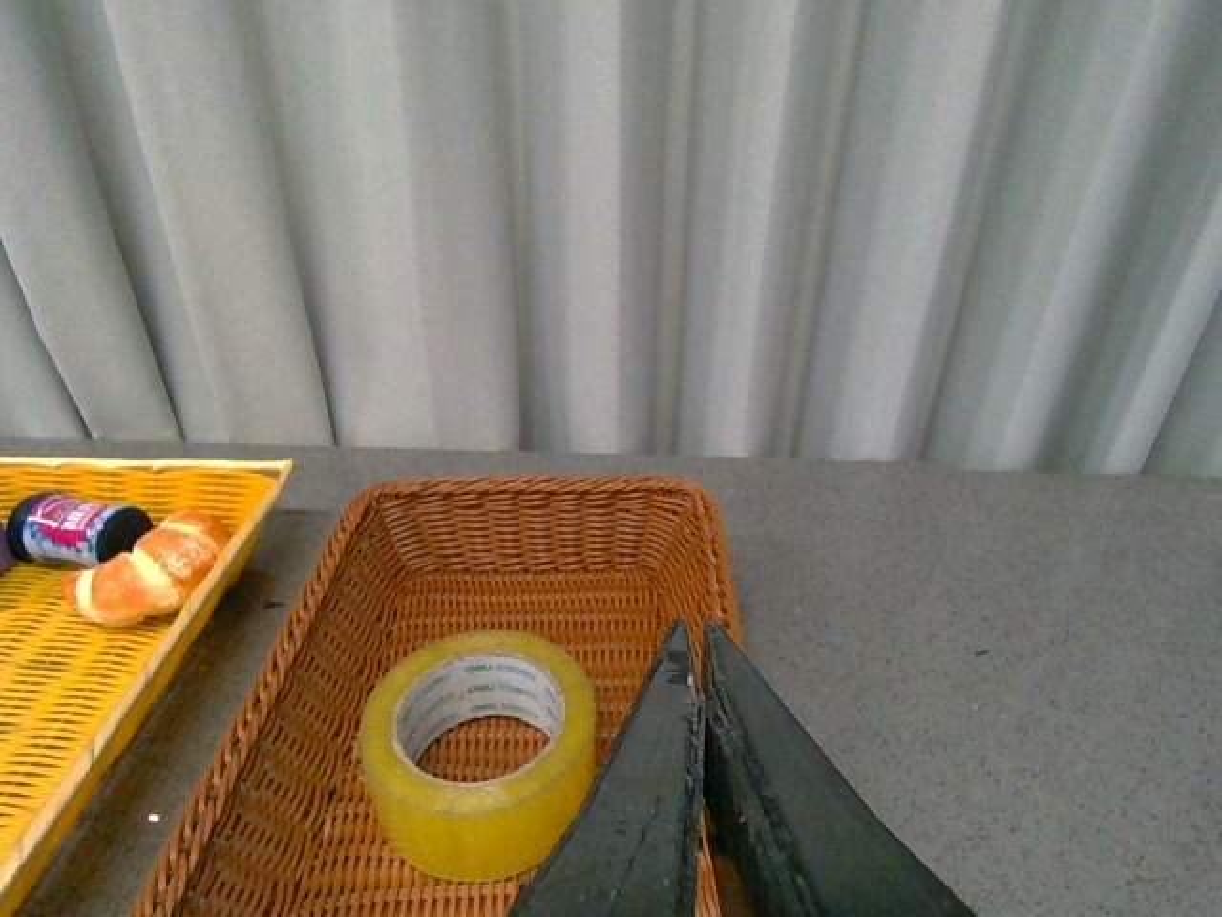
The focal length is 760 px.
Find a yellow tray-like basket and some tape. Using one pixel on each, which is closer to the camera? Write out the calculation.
Yellow tray-like basket: at (83, 682), depth: about 44.5 cm
Tape: at (468, 831), depth: about 31.9 cm
Comparison: 31.9 < 44.5
Answer: tape
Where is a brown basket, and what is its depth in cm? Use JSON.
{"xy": [587, 564], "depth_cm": 52.8}
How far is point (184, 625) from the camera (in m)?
0.41
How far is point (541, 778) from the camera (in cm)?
33.0
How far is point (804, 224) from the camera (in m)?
0.62
